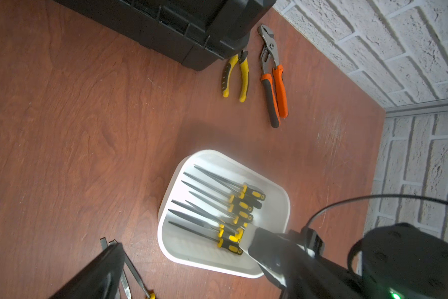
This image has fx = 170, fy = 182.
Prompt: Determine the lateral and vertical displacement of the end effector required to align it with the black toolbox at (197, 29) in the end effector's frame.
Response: left: 0.006 metres, up: 0.118 metres

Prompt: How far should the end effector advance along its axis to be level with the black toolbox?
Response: 0.171 metres

